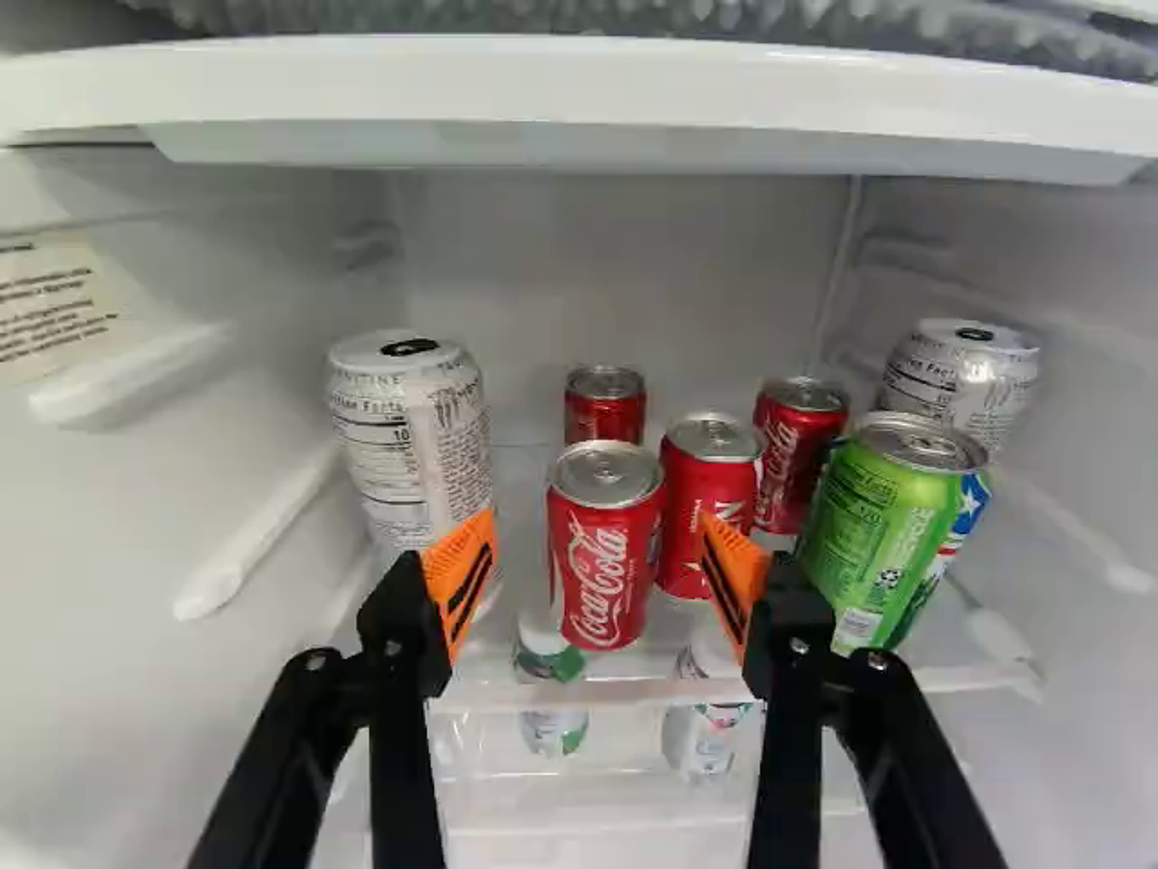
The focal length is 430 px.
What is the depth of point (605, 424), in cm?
28.5
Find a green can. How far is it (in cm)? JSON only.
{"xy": [887, 506], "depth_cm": 18.6}
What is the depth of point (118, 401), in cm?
13.2
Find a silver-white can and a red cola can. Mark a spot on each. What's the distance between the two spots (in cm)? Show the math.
Silver-white can: pixel (959, 372), depth: about 20.7 cm
Red cola can: pixel (605, 399), depth: about 27.9 cm
Offset across the image: about 17.0 cm
Depth offset = 27.9 - 20.7 = 7.2 cm
Distance = sqrt(offset across the image^2 + depth offset^2) = sqrt(17.0^2 + 7.2^2) = 18.5 cm
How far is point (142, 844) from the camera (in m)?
0.140
